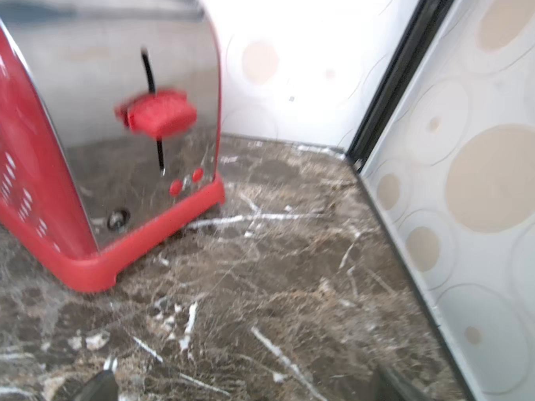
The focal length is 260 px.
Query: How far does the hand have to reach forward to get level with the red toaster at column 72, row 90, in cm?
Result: About 9.2 cm.
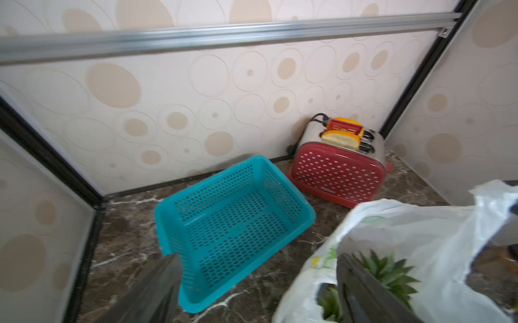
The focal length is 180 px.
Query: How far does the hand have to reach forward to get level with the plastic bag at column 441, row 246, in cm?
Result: About 10.8 cm.
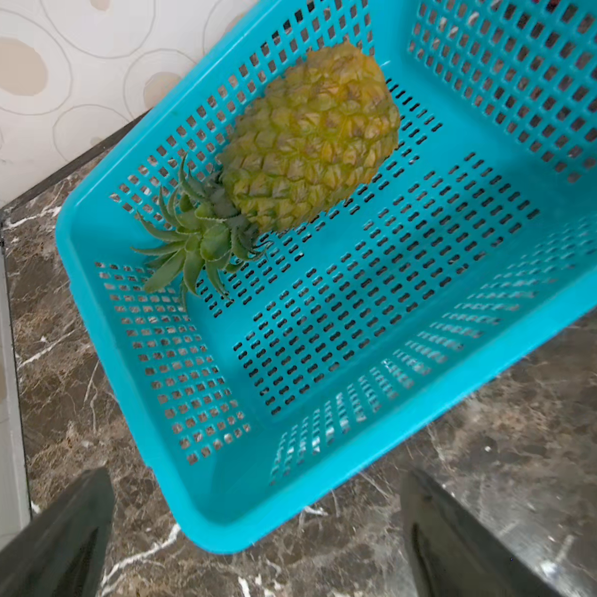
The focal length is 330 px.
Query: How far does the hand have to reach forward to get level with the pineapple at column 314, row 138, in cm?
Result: About 17.6 cm.
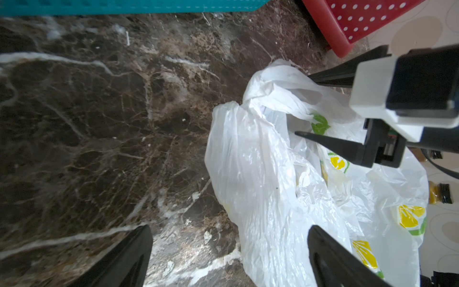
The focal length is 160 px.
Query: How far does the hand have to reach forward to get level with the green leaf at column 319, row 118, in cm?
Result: About 13.8 cm.
